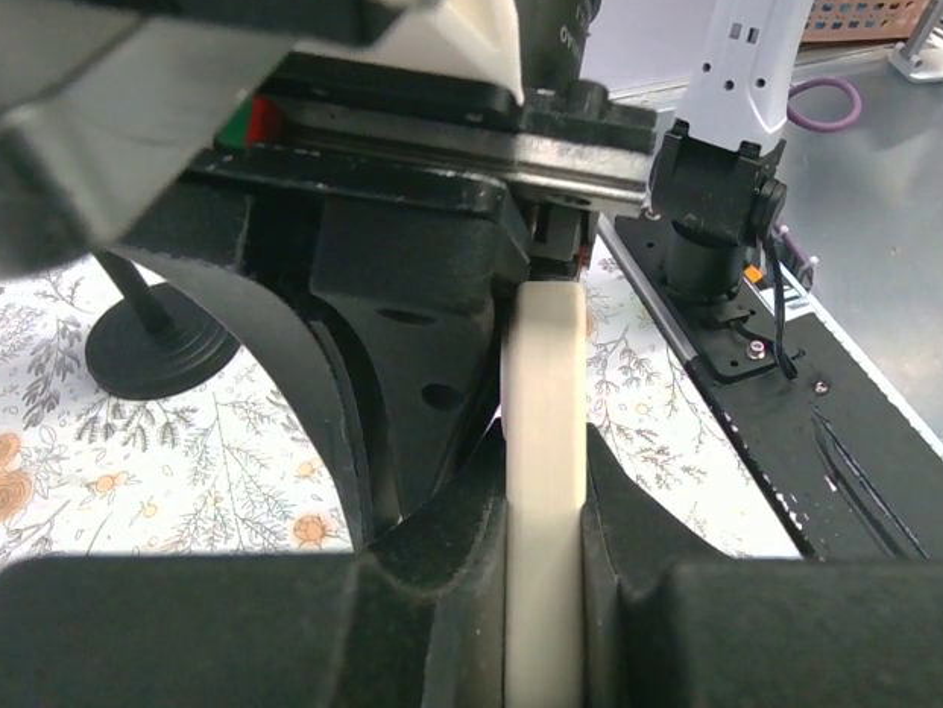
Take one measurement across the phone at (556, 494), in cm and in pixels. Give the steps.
Physical size ≈ 1.1 cm
Edge pixels: (506, 494), (585, 494)
Size in the image = 585 − 506 = 79 px
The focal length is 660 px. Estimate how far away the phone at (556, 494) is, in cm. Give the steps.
Depth = focal length × physical size / size in the image = 660 × 1.1 / 79 = 9.2 cm
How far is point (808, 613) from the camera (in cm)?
3.2
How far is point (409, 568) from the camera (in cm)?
7.0
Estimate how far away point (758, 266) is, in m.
0.551
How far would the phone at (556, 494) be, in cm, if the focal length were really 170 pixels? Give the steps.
Depth = focal length × physical size / size in the image = 170 × 1.1 / 79 = 2.4 cm
